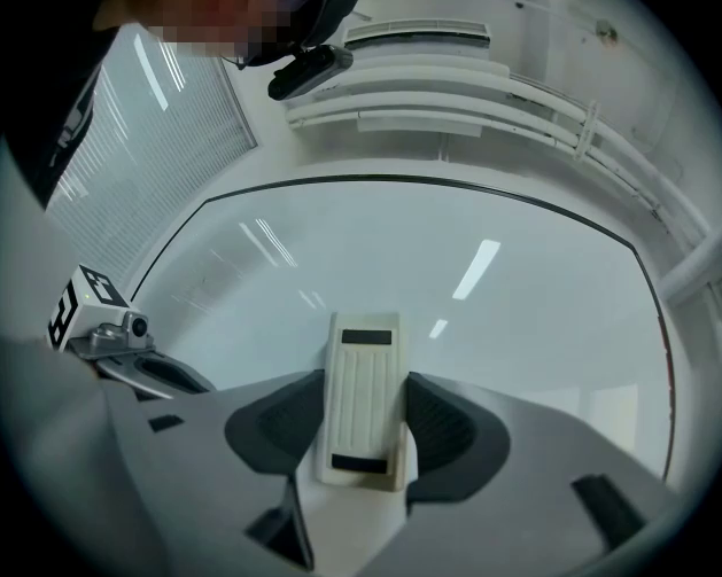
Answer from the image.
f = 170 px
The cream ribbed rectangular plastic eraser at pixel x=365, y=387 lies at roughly 0.093 m from the camera.
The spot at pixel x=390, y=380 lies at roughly 0.093 m from the camera.
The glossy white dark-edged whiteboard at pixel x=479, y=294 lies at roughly 0.144 m from the camera.
